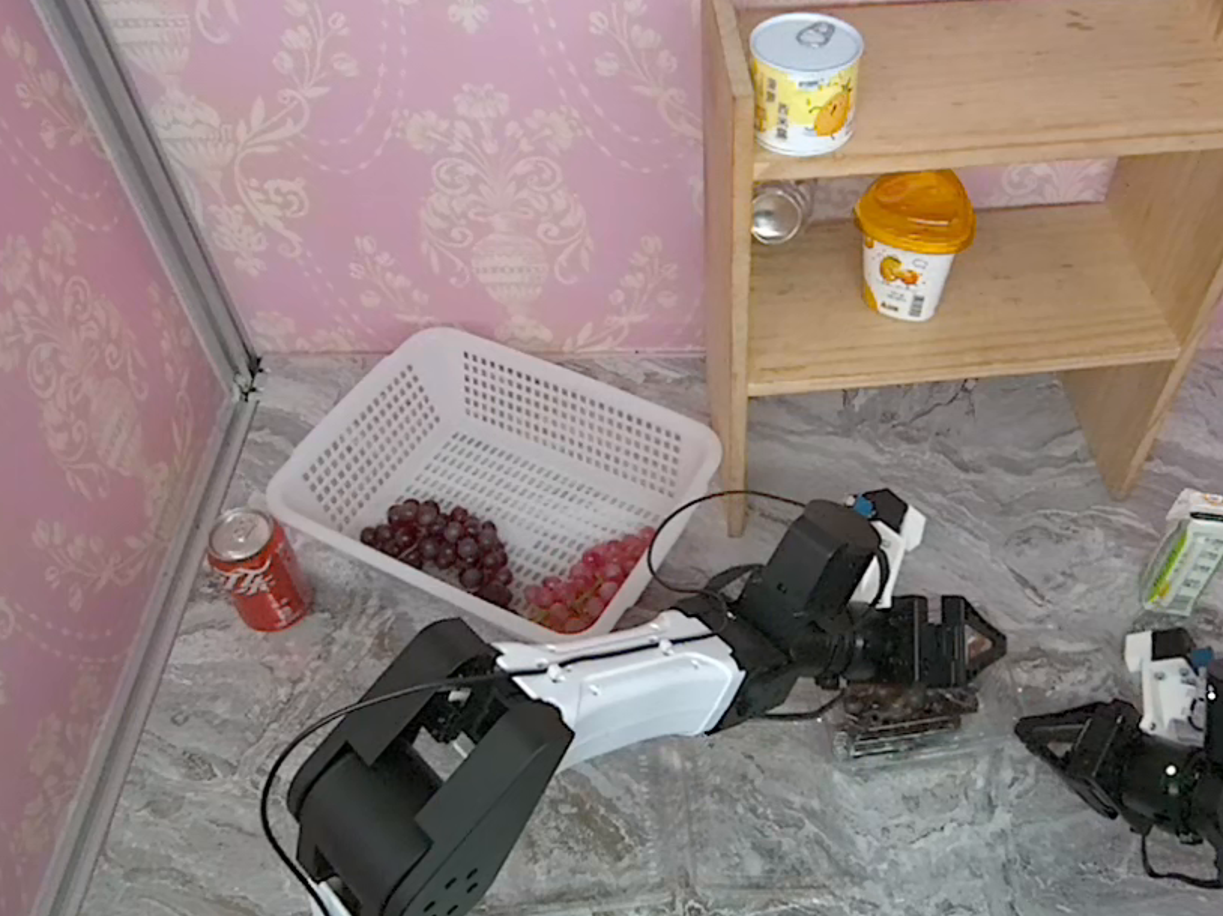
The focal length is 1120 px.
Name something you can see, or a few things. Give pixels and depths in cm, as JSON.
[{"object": "orange lid white cup", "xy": [912, 225], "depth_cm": 89.5}, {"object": "small glass jar on shelf", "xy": [780, 207], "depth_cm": 96.4}, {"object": "wooden two-tier shelf", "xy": [1047, 191], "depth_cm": 109.5}, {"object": "yellow white can on shelf", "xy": [804, 93], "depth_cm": 72.2}]
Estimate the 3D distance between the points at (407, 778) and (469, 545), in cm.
49.5
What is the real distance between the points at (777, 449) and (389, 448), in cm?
38.8
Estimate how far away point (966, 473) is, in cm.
113.2
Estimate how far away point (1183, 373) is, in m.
0.966
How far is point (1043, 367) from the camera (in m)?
0.941
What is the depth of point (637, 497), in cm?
109.7
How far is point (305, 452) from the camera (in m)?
1.023
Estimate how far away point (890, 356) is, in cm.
94.5
